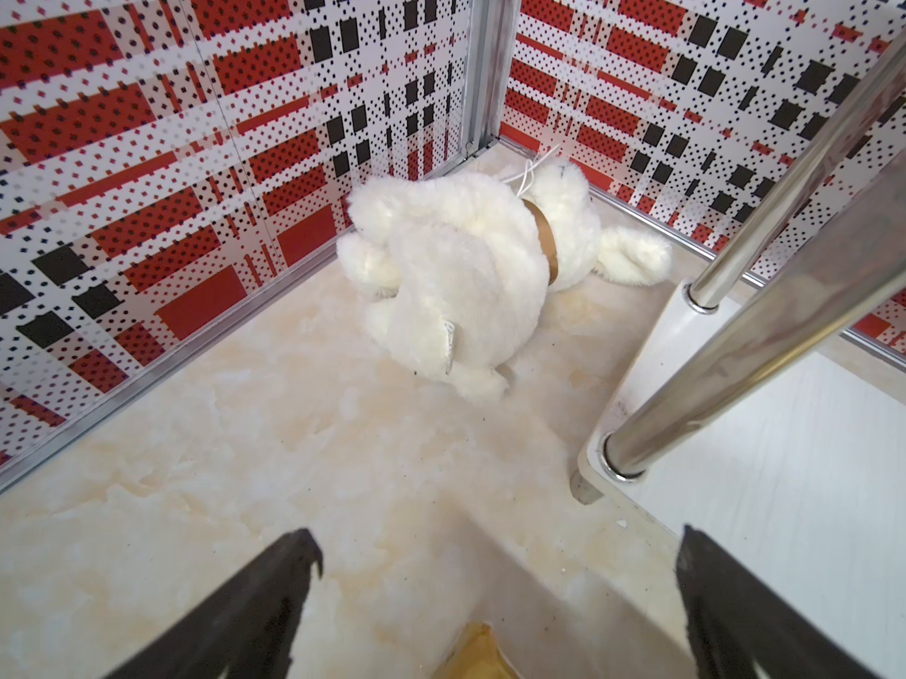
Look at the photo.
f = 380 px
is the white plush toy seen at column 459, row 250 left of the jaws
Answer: yep
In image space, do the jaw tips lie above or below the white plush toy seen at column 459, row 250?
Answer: Below.
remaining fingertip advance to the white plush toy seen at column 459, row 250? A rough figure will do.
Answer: 0.17 m.
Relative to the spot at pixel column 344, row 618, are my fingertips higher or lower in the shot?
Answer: Higher.
